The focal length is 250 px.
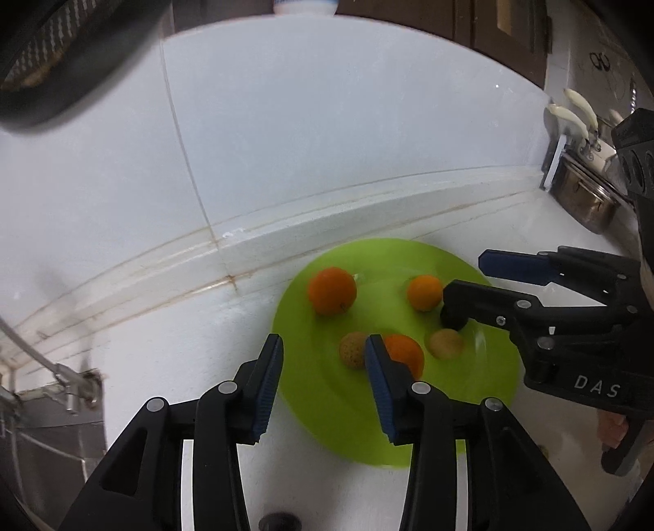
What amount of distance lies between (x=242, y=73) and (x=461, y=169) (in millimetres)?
318

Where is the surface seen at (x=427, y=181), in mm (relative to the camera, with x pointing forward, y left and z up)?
(297, -137, 127)

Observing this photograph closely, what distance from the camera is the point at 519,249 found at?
0.928 ft

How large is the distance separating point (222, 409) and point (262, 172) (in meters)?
0.200

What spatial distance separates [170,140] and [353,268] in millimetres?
205

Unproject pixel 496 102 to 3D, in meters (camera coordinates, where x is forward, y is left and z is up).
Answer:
(0.236, -0.252, 0.256)

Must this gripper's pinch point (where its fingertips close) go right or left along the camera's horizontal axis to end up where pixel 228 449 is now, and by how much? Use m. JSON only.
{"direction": "left", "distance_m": 0.026}

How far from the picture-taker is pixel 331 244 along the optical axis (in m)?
0.288

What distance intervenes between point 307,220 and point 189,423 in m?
0.219

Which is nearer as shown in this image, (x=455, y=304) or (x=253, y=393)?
(x=253, y=393)

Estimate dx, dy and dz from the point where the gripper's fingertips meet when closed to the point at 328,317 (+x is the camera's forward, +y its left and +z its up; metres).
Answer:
(0.085, -0.004, 0.000)

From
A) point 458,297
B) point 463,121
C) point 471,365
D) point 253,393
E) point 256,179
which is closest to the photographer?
point 253,393

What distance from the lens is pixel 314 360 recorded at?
186mm

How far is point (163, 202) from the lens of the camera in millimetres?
185

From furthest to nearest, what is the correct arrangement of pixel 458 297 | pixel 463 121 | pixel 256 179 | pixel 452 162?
pixel 452 162, pixel 463 121, pixel 256 179, pixel 458 297

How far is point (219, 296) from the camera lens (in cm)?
24.6

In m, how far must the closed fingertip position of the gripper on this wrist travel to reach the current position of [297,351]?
0.065

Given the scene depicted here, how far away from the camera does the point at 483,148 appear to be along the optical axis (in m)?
0.295

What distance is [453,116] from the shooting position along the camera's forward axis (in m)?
0.237

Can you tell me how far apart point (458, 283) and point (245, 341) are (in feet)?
0.581

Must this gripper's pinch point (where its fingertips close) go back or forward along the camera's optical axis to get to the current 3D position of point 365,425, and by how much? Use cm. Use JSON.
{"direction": "forward", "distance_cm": 2.0}

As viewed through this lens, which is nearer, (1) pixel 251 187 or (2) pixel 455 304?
(2) pixel 455 304

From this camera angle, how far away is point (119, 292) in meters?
0.204

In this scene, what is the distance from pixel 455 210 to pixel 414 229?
0.098 metres

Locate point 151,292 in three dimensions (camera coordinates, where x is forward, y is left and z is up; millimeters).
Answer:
(224, 185, -17)

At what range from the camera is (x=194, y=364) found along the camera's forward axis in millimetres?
195

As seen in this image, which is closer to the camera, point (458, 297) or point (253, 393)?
point (253, 393)
